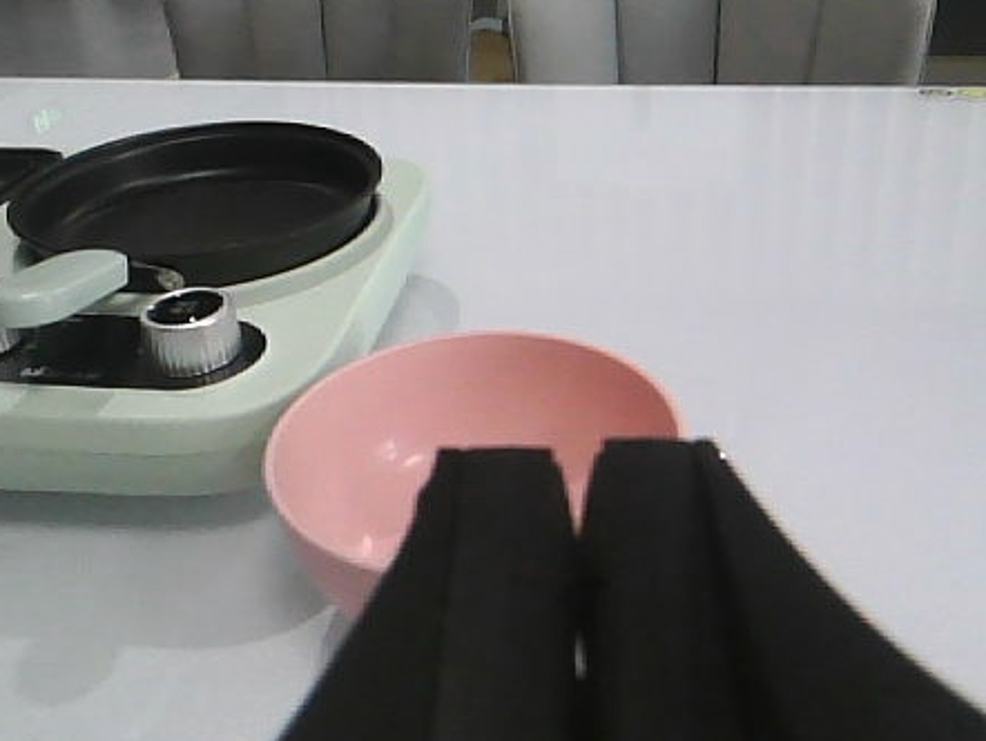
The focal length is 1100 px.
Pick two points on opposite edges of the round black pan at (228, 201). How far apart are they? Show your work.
Real span ~ 16.1 cm
Edges: (9, 210), (373, 199)
Span in the image = sqrt((373 - 9)**2 + (210 - 199)**2) = 364 px
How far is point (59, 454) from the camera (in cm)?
37.6
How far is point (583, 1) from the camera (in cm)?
129.8
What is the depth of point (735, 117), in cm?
82.0
